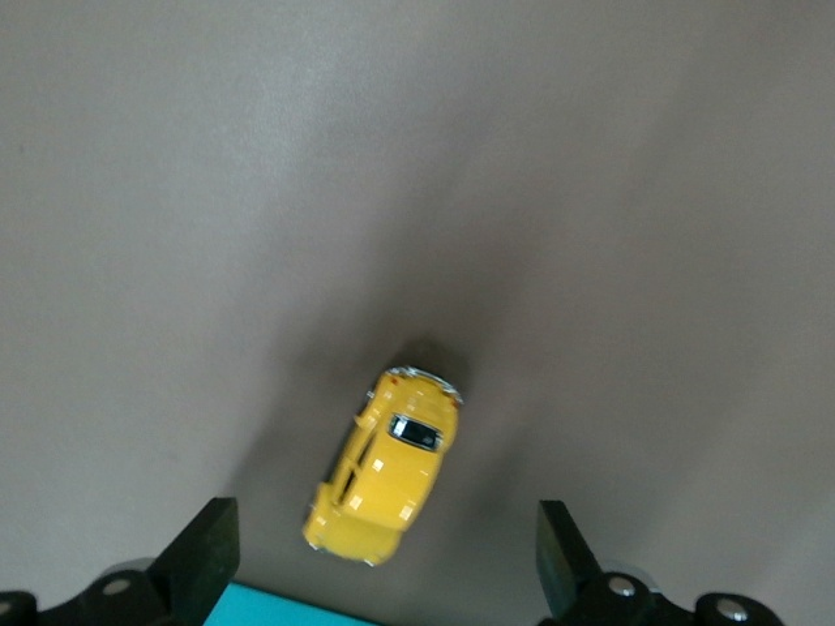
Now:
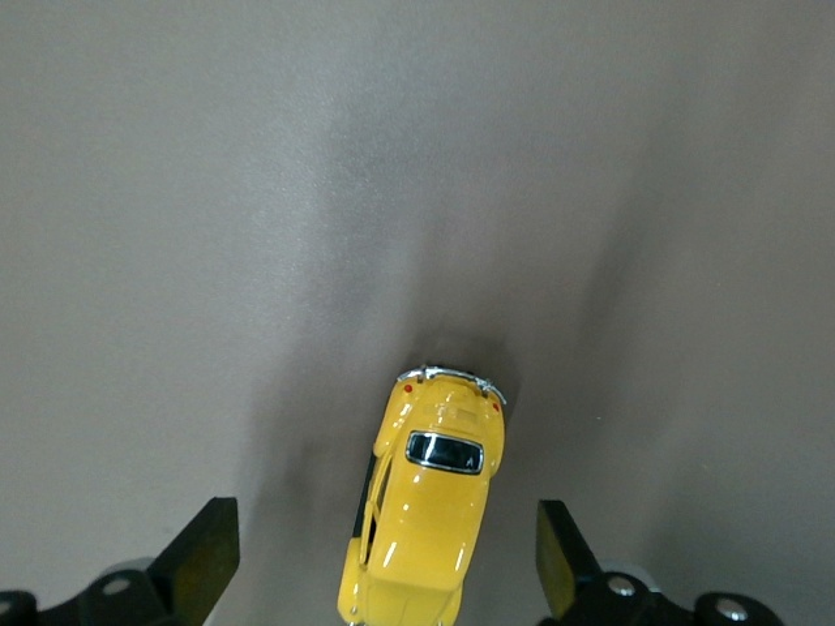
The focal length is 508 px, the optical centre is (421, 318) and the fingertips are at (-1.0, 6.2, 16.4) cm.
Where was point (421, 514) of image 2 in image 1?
[390, 474]
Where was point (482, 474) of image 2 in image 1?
[437, 451]
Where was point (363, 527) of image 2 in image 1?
[338, 476]
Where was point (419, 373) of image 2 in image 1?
[403, 371]
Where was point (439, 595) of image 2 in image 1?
[389, 532]
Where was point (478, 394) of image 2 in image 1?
[443, 393]
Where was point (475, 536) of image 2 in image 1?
[426, 495]
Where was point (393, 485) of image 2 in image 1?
[373, 451]
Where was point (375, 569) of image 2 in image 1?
[346, 509]
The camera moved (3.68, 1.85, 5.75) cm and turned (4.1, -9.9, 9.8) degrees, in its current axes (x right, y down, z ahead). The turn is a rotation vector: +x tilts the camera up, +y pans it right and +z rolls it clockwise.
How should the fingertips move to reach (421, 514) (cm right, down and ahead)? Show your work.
In image 1: (390, 474)
Lens distortion: small
With the camera's turn undone = (390, 474) rotated by (-4.1, 9.9, -9.8) degrees = (509, 512)
Shift in x = 509 - 421 = 88 px
Pixels from centre = 509 - 421 = 88 px
Depth = (focal length * move right - pixels from centre * move ahead) / shift = (508 * 3.68 - 88 * 5.75) / 88 = (1869.44 - 506) / 88 = 1363.44 / 88 = 15.5 cm
Right of the camera = (x - centre x) * depth / focal length = (421 - 421) * 15.5 / 508 = 0.0 cm
Down from the camera = (y - centre y) * depth / focal length = (514 - 318) * 15.5 / 508 = 6.0 cm
From the fingertips = (right, down, depth) - fingertips = (0.0, 6.0, 15.5) - (-1.0, 6.2, 16.4) = (1.0, -0.2, -0.9) cm
Between the fingers? yes
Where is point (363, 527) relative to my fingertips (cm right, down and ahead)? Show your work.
In image 1: (338, 476)
Lens distortion: small
With the camera's turn undone = (338, 476) rotated by (-4.1, 9.9, -9.8) degrees = (457, 520)
Shift in x = 457 - 363 = 94 px
Pixels from centre = 457 - 421 = 36 px
Depth = (focal length * move right - pixels from centre * move ahead) / shift = (508 * 3.68 - 36 * 5.75) / 94 = (1869.44 - 207) / 94 = 1662.44 / 94 = 17.7 cm
Right of the camera = (x - centre x) * depth / focal length = (363 - 421) * 17.7 / 508 = -2.0 cm
Down from the camera = (y - centre y) * depth / focal length = (527 - 318) * 17.7 / 508 = 7.3 cm
From the fingertips = (right, down, depth) - fingertips = (-2.0, 7.3, 17.7) - (-1.0, 6.2, 16.4) = (-1.0, 1.1, 1.3) cm
Between the fingers? maybe
